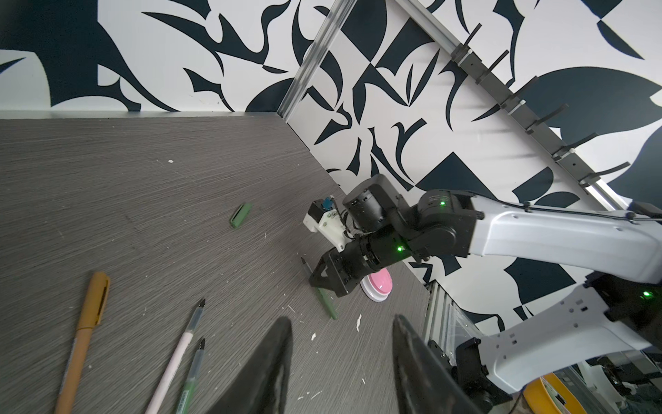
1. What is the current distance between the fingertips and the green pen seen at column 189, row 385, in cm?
28.0
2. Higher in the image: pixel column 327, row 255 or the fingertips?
pixel column 327, row 255
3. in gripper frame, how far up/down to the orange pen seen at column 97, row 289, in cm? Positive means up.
-11.5
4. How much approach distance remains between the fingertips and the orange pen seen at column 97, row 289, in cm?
13.1
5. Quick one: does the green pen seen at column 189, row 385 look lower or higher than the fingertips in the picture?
lower
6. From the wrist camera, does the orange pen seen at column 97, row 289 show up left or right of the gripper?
left
